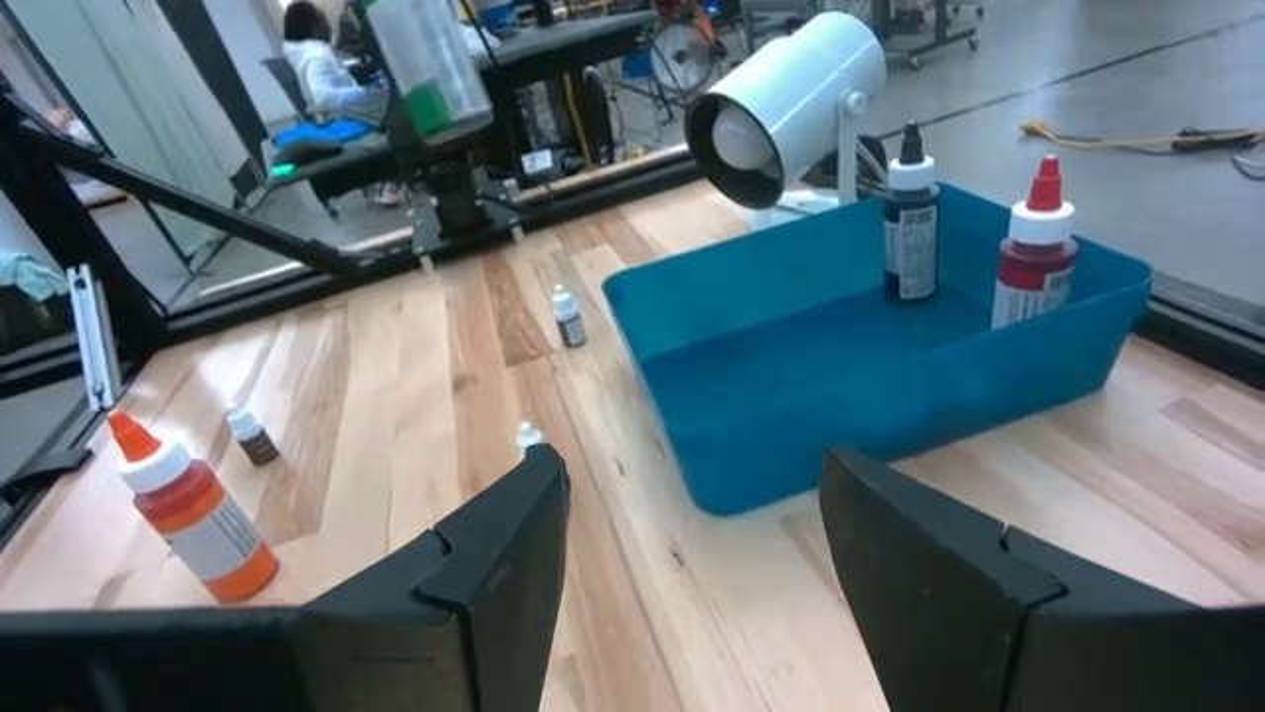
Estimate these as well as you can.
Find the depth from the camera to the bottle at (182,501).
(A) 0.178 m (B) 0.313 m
B
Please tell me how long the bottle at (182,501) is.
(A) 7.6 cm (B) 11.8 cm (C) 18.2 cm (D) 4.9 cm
B
